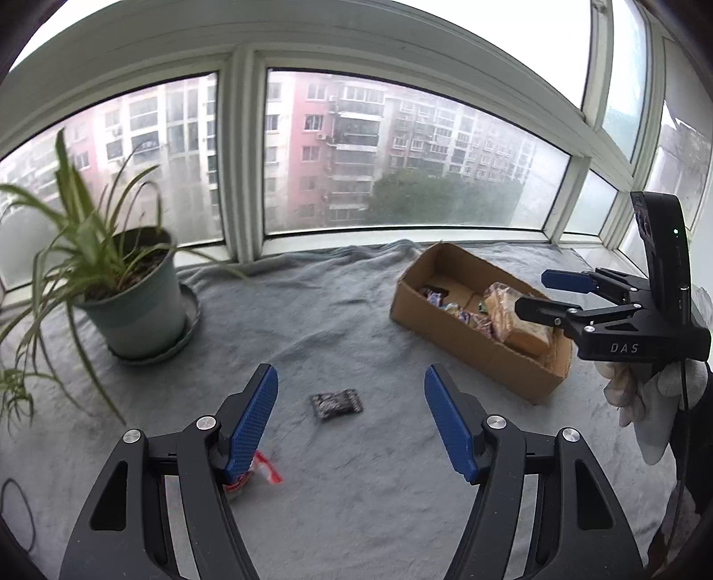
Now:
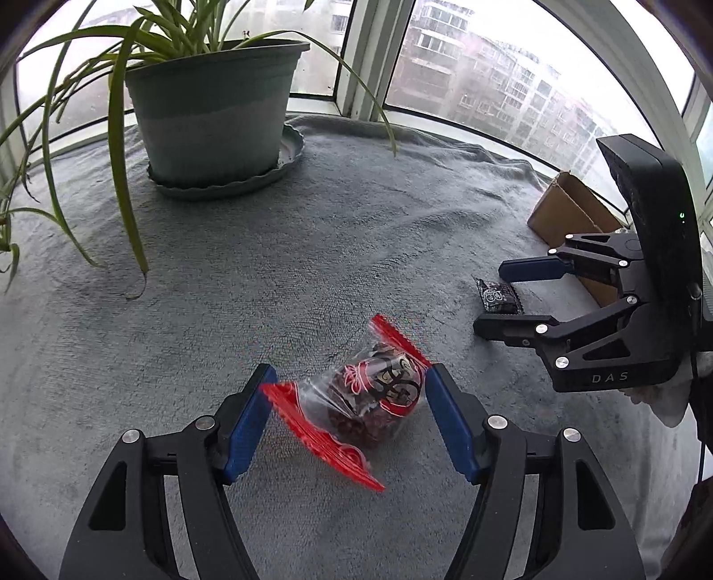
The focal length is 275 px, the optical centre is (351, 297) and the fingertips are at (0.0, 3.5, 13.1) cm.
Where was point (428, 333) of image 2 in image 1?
[279, 439]
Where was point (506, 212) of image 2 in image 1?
[367, 314]
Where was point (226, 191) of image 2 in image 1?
[157, 359]
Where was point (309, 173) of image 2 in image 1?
[207, 332]
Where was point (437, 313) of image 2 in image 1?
[286, 425]
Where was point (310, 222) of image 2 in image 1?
[207, 376]
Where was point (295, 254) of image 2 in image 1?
[201, 401]
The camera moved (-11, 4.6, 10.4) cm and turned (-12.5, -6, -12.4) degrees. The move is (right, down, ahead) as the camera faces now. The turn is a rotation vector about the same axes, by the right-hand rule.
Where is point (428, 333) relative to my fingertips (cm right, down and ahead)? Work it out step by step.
Match in image 1: (279, 439)
Lens distortion: too large to triangulate
Estimated depth ~ 15.4 cm
Right of the camera = (x - centre x) * depth / focal length = (428 - 351) * 15.4 / 275 = 4.3 cm
Down from the camera = (y - centre y) * depth / focal length = (333 - 297) * 15.4 / 275 = 2.0 cm
From the fingertips = (right, down, depth) - fingertips = (4.3, 2.0, 15.4) - (0.0, 3.5, 13.1) = (4.3, -1.5, 2.3) cm
Between the fingers? no
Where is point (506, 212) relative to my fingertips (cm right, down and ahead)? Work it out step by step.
Match in image 1: (367, 314)
Lens distortion: too large to triangulate
Estimated depth ~ 26.1 cm
Right of the camera ~ 17.3 cm
Down from the camera ~ -9.5 cm
From the fingertips = (right, down, depth) - fingertips = (17.3, -9.5, 26.1) - (0.0, 3.5, 13.1) = (17.3, -13.0, 13.0) cm
Between the fingers? no
